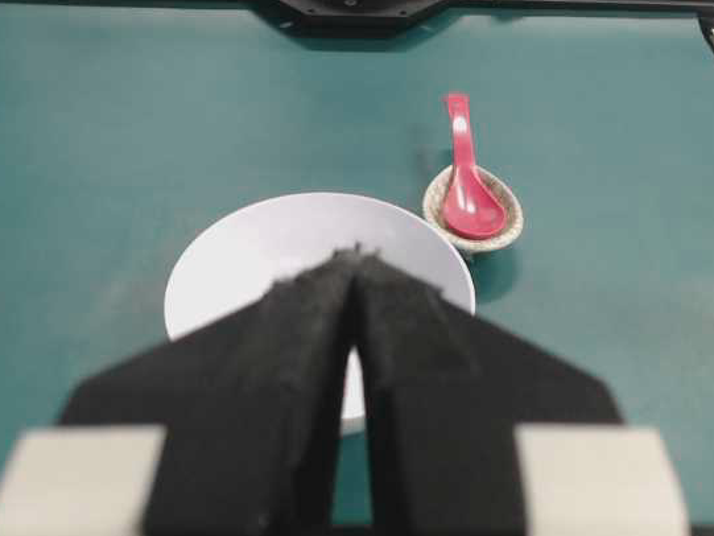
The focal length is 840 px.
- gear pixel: Not in this picture.
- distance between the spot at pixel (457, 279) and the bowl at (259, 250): 0.12 m.
